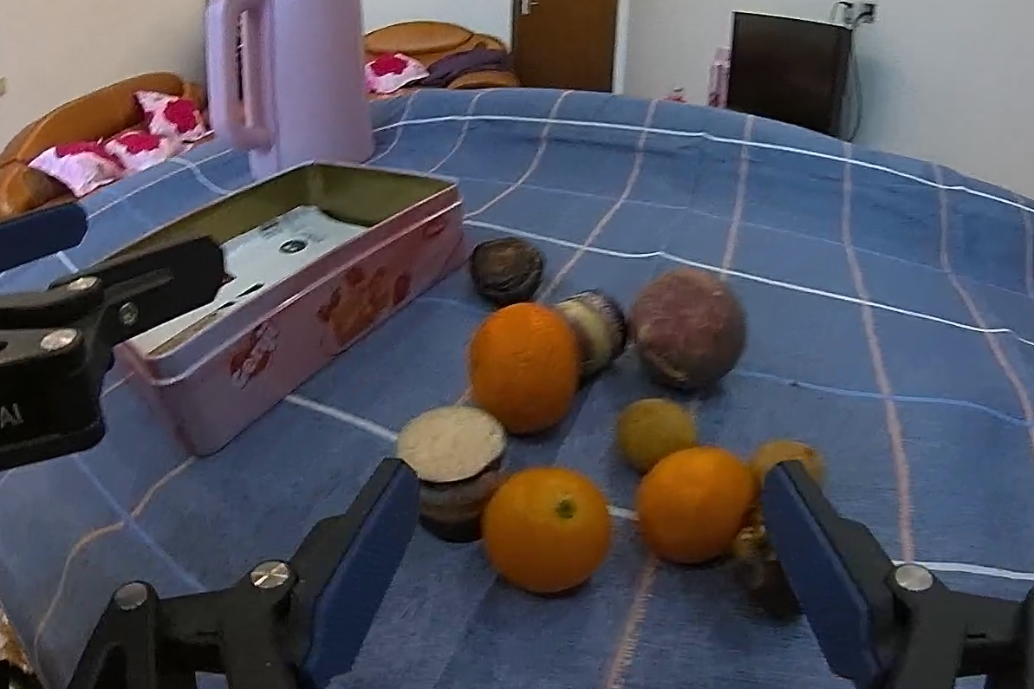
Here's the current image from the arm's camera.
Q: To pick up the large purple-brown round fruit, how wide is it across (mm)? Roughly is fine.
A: Somewhere near 45 mm.
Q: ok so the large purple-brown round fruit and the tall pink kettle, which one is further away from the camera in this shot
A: The tall pink kettle.
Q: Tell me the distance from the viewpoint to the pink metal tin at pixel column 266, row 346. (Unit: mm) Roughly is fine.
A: About 189 mm.
